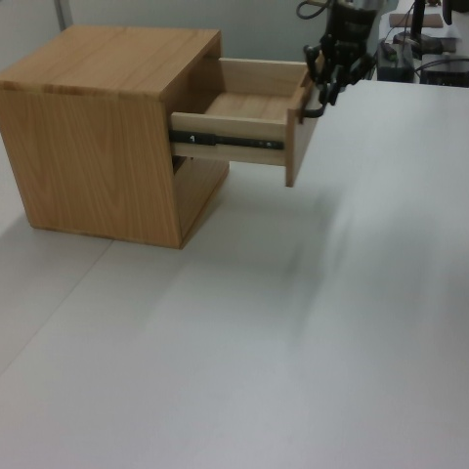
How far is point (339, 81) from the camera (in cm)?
107.3
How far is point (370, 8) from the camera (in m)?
0.963
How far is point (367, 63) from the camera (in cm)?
105.6
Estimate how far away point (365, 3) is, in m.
0.956
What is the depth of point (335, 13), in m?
0.991
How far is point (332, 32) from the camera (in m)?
1.006
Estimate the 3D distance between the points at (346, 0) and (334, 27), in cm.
5.1
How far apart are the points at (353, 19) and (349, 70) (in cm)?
10.0
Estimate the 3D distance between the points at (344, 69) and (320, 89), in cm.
5.4
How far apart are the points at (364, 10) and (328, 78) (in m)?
0.132
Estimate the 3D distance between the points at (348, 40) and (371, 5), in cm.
6.6
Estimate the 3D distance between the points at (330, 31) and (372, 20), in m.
0.070
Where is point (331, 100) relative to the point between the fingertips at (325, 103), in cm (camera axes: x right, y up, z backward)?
1.0, 0.4, 0.5
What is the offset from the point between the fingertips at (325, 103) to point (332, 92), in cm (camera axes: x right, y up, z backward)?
1.1, 1.8, 0.7
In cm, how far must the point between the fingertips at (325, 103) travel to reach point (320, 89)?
3.5
